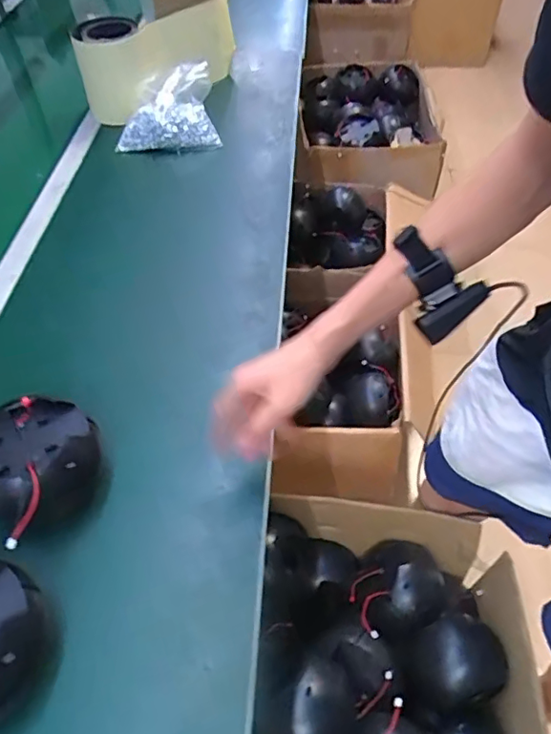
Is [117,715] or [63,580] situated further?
[63,580]

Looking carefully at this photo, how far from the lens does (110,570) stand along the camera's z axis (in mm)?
542

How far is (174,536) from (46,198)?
0.657 m

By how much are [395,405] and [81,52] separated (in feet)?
2.939

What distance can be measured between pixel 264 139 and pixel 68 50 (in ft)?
3.395

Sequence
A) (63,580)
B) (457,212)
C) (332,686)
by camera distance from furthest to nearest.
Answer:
(332,686), (63,580), (457,212)

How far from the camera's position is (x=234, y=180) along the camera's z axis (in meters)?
0.979

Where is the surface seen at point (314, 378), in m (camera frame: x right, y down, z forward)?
(0.035, 0.010, 0.493)

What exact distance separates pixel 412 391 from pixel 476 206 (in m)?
0.701

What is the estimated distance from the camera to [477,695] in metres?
0.719

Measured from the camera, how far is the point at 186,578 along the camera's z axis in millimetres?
540

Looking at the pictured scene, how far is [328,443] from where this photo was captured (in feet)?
3.610

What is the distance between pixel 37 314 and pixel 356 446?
25.43 inches

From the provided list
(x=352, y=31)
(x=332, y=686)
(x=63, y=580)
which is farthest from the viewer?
(x=352, y=31)

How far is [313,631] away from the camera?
84.9 centimetres

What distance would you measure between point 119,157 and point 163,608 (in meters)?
0.801

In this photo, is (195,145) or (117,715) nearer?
(117,715)

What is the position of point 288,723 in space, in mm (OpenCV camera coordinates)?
(15, 411, 644)

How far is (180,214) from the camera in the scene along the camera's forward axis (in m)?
0.935

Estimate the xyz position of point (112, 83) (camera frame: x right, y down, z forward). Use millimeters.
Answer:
(-313, -546, 1021)

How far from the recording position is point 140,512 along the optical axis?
583 millimetres

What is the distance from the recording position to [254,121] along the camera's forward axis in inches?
43.07

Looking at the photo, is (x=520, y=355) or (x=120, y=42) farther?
(x=120, y=42)
